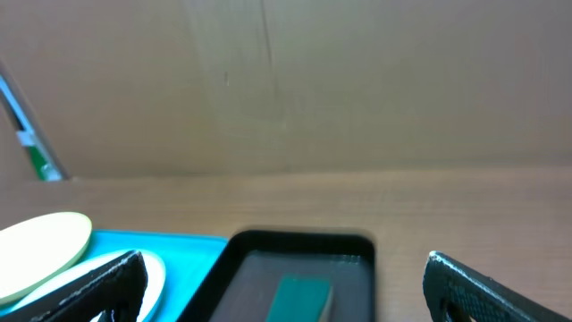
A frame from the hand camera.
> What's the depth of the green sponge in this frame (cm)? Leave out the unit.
28.7
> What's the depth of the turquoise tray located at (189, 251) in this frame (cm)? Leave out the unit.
43.8
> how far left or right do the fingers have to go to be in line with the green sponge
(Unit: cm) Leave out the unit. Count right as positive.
1.8
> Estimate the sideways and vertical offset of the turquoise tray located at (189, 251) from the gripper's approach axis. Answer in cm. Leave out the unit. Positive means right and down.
(-14.4, 23.7)
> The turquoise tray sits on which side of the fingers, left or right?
left
